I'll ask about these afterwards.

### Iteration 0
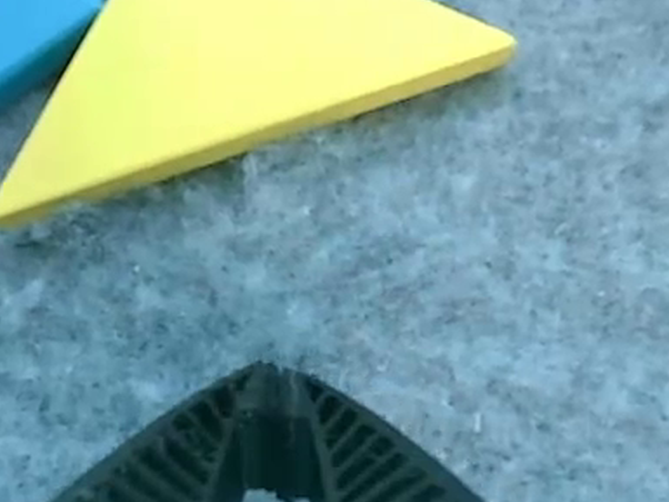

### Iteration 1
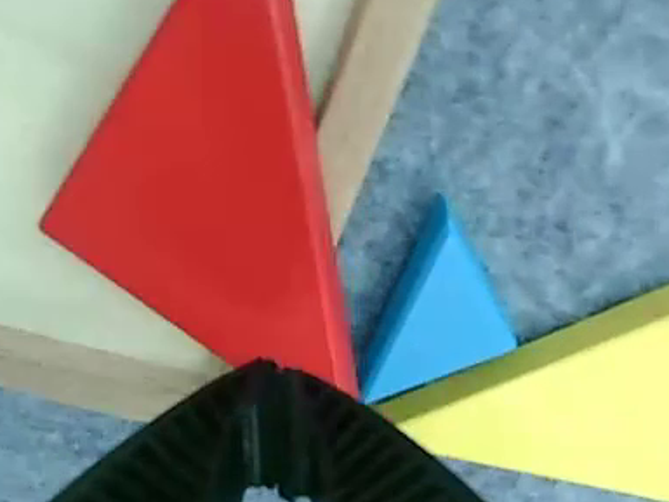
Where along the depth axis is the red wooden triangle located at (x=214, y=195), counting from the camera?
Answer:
Roughly 12.4 cm.
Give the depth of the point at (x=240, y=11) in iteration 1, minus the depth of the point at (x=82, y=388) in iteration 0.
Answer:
-2.9 cm.
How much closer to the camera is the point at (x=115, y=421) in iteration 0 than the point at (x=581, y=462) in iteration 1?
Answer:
2.5 cm.
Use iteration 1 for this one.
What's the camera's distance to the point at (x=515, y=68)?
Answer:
Roughly 12.5 cm.
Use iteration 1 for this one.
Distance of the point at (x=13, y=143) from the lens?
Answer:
Roughly 13.1 cm.
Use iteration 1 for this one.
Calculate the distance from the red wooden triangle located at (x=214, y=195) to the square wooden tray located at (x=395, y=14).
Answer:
Roughly 3.9 cm.
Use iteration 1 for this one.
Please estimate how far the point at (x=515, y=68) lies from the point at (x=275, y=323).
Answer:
Roughly 5.8 cm.
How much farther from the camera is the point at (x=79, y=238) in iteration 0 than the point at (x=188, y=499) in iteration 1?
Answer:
4.8 cm.
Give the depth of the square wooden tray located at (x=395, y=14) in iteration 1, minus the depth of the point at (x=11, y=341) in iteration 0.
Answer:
-2.9 cm.
